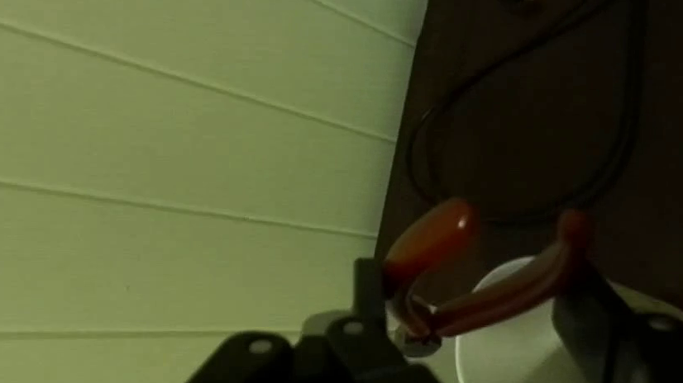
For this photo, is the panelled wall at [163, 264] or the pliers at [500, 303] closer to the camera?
pliers

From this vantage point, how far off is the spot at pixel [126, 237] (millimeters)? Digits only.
381

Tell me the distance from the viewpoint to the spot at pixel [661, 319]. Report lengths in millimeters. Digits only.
123

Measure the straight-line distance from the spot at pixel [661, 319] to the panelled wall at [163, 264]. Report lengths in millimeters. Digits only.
330

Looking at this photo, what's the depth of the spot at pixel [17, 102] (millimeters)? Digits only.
337

